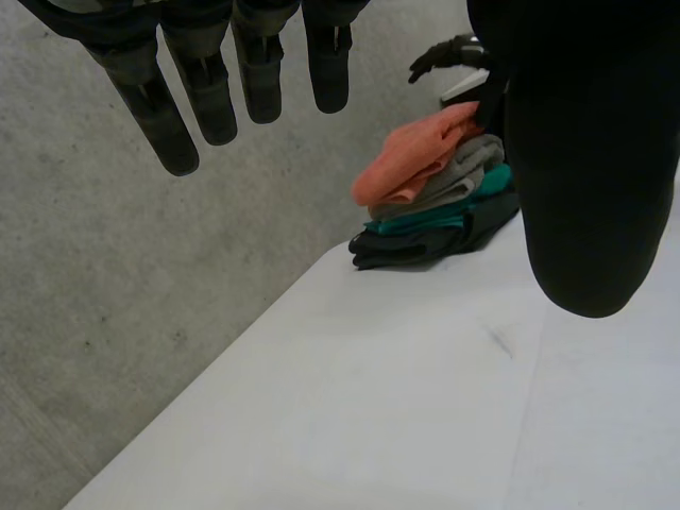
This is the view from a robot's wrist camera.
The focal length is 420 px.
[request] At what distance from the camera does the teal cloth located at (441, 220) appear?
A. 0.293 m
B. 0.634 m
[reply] B
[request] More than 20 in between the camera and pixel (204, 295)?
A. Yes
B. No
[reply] A
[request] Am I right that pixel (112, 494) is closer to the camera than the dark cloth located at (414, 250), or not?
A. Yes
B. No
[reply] A
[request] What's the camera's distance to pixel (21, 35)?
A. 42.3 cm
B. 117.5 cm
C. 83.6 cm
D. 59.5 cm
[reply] D
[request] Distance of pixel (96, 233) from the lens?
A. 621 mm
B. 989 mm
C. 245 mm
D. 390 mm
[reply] A
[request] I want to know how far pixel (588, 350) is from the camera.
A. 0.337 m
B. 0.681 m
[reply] A
